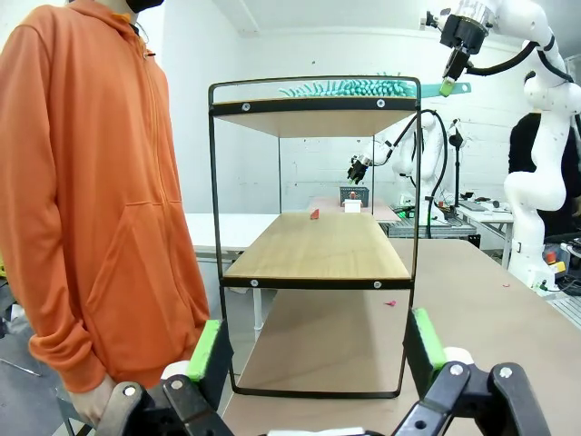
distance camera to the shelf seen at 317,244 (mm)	444
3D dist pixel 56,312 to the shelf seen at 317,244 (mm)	379
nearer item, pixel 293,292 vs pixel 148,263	pixel 148,263
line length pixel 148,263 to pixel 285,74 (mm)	3388
